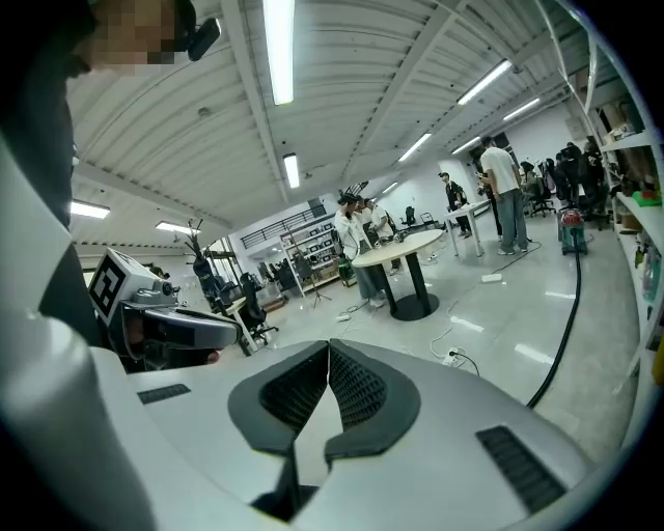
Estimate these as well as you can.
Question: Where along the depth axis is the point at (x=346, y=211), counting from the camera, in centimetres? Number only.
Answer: 200.6

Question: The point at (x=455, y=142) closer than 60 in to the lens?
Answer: No.

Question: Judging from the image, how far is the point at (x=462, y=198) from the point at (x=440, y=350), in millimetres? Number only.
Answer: 3789

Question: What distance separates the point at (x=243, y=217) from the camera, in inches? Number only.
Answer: 169.7

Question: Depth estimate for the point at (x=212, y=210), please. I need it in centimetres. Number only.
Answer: 309.4

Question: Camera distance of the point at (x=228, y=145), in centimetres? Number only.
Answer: 174.3

